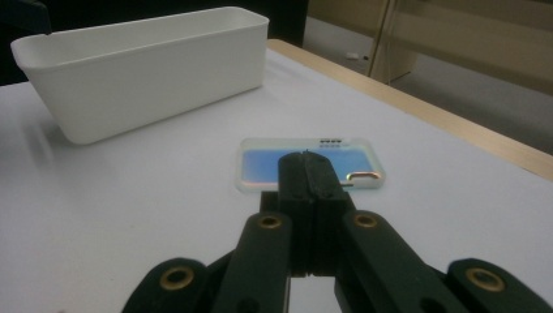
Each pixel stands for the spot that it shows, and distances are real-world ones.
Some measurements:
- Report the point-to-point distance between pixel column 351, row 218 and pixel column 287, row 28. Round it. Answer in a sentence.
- Measured in 3D, the distance from pixel column 351, row 218 to pixel column 287, row 28 is 58in.
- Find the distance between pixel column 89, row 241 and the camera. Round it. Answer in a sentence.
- The distance from the camera to pixel column 89, row 241 is 9in.
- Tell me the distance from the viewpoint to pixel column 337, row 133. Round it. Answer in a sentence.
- The camera depth at pixel column 337, row 133 is 14in.
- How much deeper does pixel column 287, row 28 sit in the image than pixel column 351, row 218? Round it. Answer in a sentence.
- Subtracting the depth of pixel column 351, row 218 from that of pixel column 287, row 28 gives 52in.
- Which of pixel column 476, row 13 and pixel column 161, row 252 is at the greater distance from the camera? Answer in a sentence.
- Between pixel column 161, row 252 and pixel column 476, row 13, the one that lies farther from the camera is pixel column 476, row 13.
